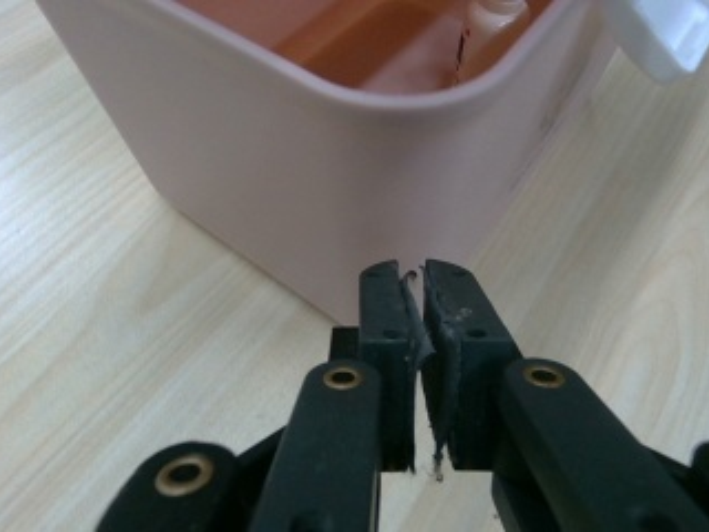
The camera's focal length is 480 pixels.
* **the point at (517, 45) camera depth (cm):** 9.5
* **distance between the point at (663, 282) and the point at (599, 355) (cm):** 4.9
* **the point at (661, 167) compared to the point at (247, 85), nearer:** point at (247, 85)
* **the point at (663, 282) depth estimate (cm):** 20.2
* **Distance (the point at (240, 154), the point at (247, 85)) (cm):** 3.3
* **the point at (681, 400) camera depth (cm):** 17.7
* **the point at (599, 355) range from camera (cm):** 18.7
